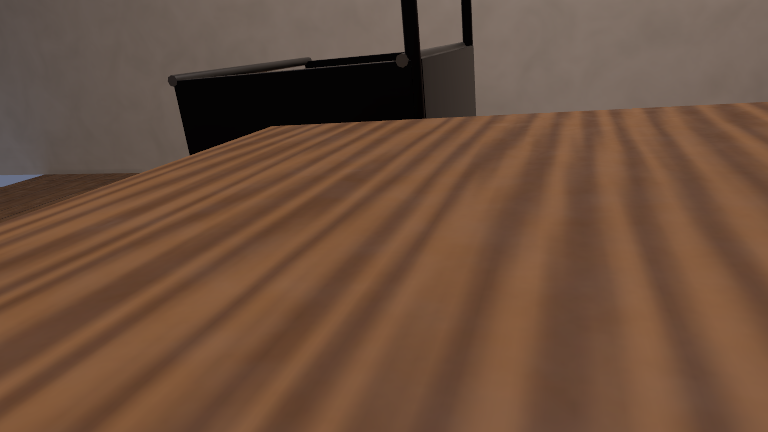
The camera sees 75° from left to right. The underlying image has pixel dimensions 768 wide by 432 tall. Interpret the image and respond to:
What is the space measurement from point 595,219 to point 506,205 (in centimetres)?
7.0

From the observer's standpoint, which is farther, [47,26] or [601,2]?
[47,26]

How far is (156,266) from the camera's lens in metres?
0.35

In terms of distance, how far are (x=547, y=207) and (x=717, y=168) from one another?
17.7 centimetres

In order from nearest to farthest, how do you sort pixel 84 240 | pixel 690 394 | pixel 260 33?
pixel 690 394, pixel 84 240, pixel 260 33

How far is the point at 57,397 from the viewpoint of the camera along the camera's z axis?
22.1 cm

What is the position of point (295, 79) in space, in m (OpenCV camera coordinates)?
(-0.210, -0.324, 1.198)

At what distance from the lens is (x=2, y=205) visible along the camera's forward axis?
427.3cm

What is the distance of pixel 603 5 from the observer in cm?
331.5

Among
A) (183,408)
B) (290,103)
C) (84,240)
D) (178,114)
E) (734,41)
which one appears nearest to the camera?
(183,408)

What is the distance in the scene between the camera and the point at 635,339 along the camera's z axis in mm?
220

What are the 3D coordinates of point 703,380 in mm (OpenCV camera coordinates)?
(121, 62, 191)

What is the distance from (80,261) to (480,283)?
29.6 centimetres

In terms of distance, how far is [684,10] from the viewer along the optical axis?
3.19 meters

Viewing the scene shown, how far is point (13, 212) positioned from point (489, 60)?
388.6 centimetres

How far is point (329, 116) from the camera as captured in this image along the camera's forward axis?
1.20m

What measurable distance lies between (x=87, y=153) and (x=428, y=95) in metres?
5.07

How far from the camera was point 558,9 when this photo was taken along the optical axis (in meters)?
3.40

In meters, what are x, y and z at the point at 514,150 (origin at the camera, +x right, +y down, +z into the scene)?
(0.151, -0.076, 0.582)

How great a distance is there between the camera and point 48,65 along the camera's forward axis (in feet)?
16.12

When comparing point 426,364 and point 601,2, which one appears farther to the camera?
point 601,2

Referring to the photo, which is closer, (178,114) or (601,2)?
(601,2)

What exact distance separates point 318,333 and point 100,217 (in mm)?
341
